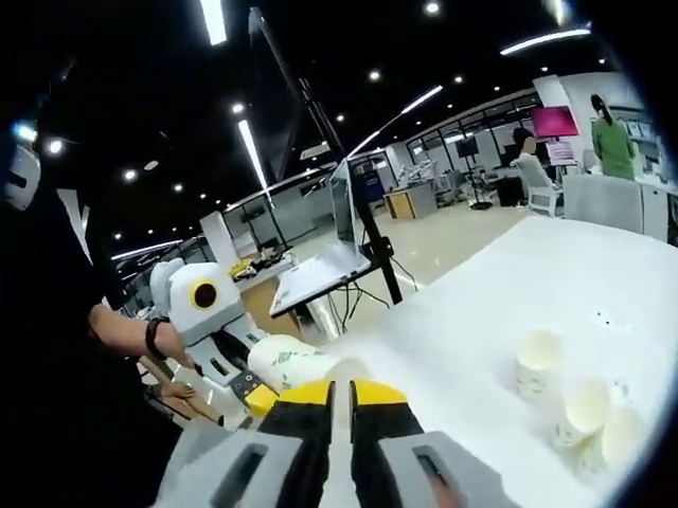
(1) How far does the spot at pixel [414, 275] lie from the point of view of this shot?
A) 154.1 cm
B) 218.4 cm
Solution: B)
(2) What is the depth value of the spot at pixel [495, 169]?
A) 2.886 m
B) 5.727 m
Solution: A)
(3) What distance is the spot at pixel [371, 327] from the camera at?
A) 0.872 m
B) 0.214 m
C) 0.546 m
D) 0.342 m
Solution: C)
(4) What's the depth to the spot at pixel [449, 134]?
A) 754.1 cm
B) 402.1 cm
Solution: B)
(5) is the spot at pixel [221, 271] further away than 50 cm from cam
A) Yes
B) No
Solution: B)
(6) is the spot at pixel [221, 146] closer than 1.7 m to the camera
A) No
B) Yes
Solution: A)
